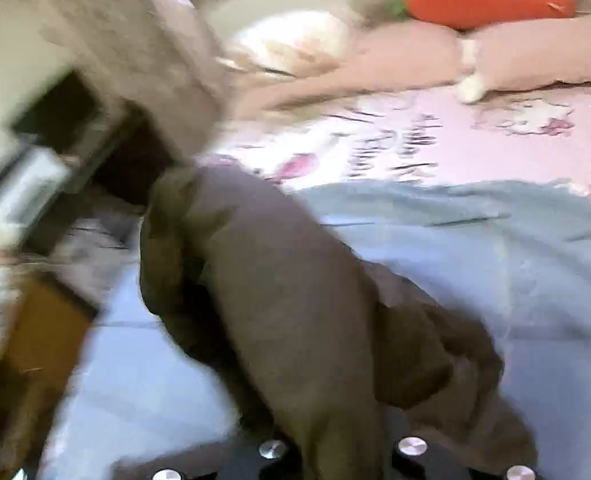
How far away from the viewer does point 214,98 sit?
4.318ft

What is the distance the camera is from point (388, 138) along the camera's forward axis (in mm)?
617

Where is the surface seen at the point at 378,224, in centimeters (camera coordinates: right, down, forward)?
(11.4, -2.3, 47.9)

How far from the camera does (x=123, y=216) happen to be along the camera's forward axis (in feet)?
4.907

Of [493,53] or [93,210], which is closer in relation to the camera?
[493,53]

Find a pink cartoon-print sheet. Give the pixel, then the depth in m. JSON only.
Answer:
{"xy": [518, 131], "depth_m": 0.485}

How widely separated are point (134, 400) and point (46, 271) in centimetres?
94.8

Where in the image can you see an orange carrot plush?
[489,1]

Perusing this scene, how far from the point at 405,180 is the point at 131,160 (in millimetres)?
1404

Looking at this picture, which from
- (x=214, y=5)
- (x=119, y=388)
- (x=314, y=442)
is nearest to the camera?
(x=314, y=442)

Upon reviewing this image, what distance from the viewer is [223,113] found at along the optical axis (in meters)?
1.369

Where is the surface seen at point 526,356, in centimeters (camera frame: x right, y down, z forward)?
(22.8, 10.9, 27.7)

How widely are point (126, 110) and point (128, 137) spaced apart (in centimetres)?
12.7

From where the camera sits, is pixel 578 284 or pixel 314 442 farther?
pixel 578 284

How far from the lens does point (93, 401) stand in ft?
1.768

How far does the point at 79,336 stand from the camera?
3.859 ft

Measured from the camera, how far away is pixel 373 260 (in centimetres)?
44.2

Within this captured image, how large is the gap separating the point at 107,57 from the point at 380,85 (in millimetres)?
1205

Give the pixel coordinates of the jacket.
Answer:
[290,320]

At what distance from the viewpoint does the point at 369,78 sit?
2.471 feet
